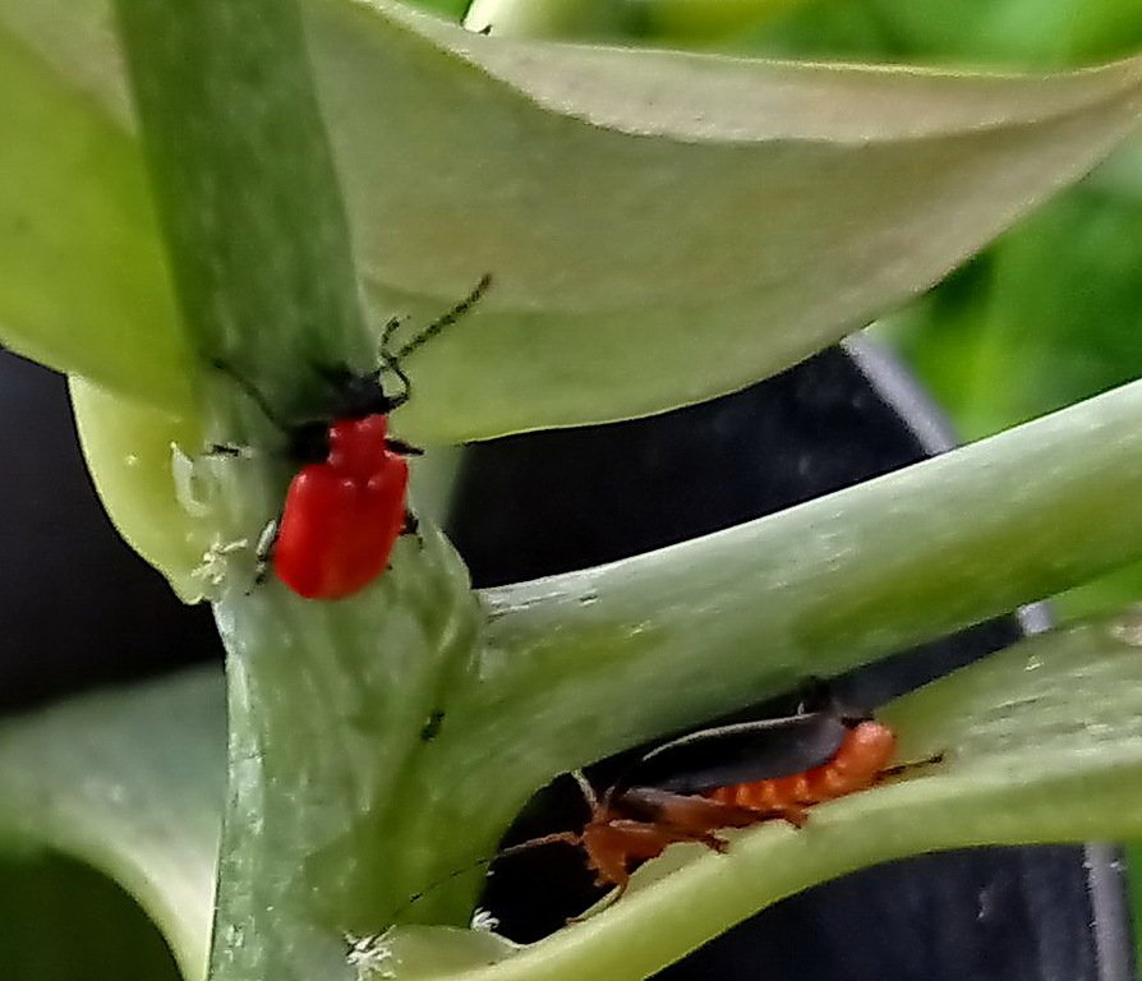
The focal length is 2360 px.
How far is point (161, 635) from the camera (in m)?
0.111
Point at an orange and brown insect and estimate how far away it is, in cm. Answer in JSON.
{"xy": [722, 801], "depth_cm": 8.3}
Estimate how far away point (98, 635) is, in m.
0.109
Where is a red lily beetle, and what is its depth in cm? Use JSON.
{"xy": [348, 475], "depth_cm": 7.0}
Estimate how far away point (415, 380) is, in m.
0.073
